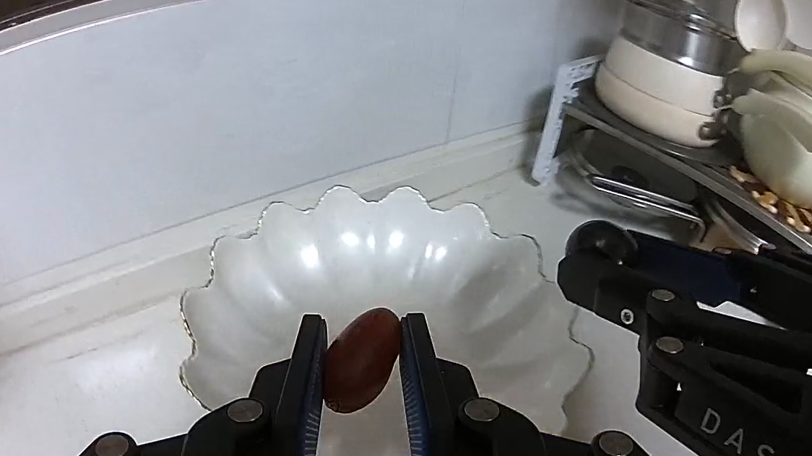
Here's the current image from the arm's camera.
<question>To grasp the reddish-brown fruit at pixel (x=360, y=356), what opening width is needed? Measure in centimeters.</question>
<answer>1.7 centimeters</answer>
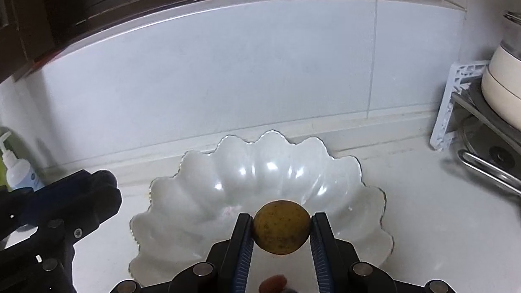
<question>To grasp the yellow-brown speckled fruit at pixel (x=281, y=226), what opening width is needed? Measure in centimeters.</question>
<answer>2.5 centimeters</answer>
